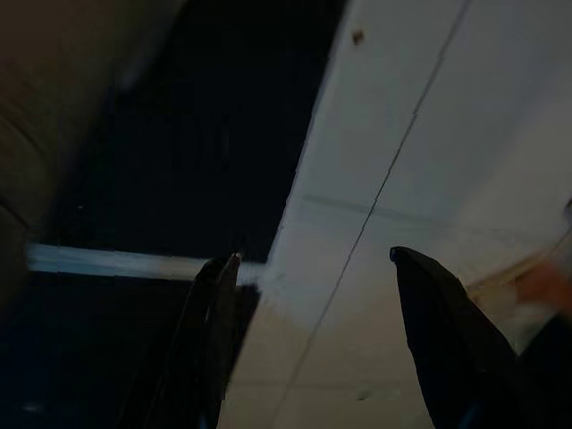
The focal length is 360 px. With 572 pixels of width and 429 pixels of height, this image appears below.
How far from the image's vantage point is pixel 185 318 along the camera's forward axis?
0.075 m

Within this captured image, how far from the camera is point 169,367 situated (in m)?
0.066

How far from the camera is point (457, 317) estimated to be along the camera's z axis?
0.075m

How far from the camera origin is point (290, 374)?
2.767ft

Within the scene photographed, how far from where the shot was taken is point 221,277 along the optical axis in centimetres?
9.0

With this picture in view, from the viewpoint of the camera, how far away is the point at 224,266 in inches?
3.74

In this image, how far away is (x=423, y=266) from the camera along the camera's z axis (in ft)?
0.301

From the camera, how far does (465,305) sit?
3.12 inches

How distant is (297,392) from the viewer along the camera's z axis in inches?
33.98
